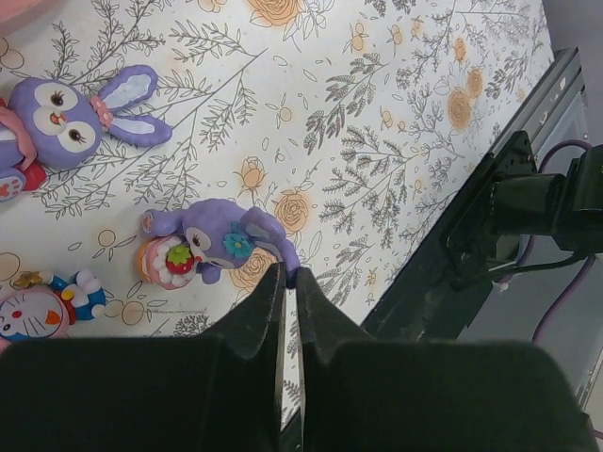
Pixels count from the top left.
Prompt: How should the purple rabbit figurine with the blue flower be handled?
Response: Grip it gently and avoid bending or twisting its long ears.

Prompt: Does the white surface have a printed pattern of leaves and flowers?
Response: Yes, it does.

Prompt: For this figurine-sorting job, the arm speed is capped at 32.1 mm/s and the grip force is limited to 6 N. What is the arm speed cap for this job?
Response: 32.1 mm/s

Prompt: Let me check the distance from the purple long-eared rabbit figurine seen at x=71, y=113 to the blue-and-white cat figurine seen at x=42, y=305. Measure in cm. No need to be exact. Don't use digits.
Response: eight centimetres

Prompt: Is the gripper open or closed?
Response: The gripper is closed or nearly closed, with its finger tips close together.

